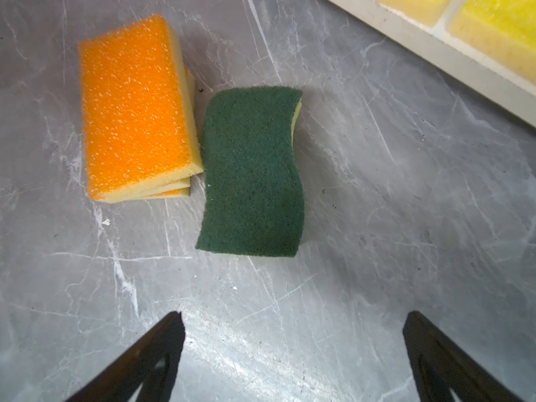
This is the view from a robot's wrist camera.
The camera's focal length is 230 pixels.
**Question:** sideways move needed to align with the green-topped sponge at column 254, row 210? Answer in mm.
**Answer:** Left 26 mm

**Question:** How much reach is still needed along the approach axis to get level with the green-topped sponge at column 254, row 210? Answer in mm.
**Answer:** 64 mm

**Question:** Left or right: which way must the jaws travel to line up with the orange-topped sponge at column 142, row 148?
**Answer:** Left

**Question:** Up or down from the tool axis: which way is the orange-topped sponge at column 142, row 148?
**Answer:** Up

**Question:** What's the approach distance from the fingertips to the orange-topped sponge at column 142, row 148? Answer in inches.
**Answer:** 3.3 in

